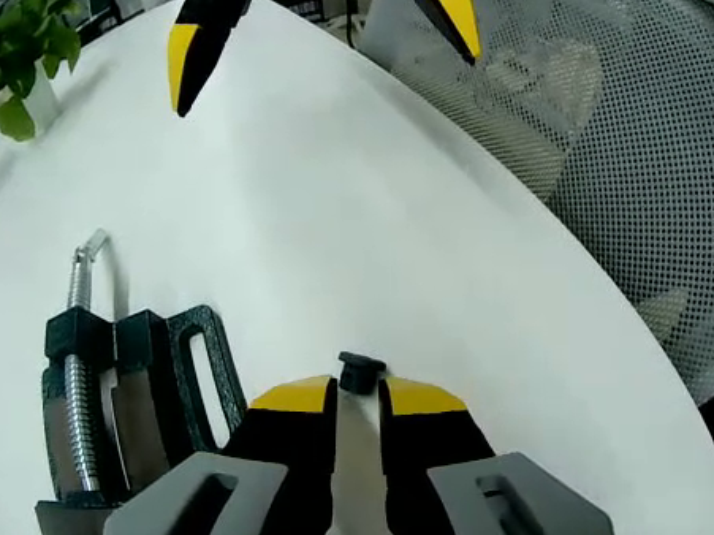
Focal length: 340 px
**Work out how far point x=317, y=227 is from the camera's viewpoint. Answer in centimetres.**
Its depth is about 18.2 centimetres.

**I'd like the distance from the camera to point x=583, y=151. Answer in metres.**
Somewhere near 0.167 metres.

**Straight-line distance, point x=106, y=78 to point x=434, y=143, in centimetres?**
It comes to 66.7 centimetres.

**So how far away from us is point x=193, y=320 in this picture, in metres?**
About 0.149 metres.

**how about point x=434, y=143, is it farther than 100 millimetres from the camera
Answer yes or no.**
yes

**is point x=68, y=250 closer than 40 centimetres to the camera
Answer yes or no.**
yes

